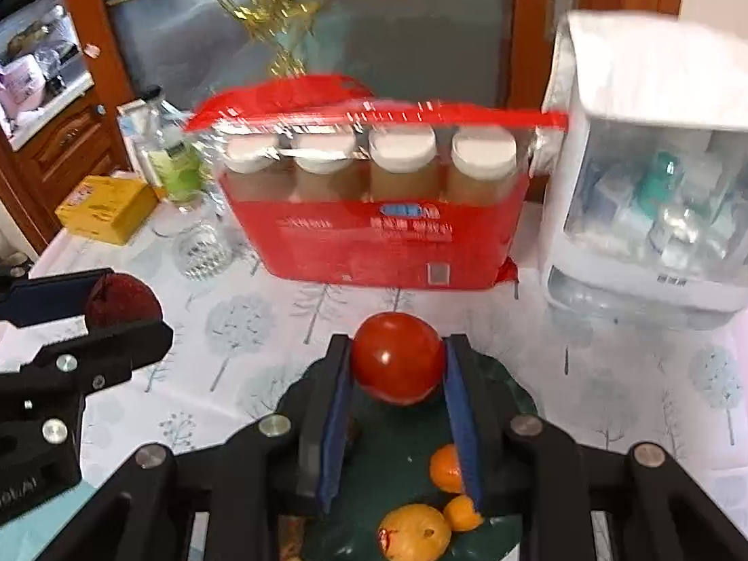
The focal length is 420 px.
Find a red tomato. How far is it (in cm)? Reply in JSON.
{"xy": [398, 356], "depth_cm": 10.7}
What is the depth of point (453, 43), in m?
0.468
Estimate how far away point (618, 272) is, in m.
0.337
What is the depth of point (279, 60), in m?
0.520
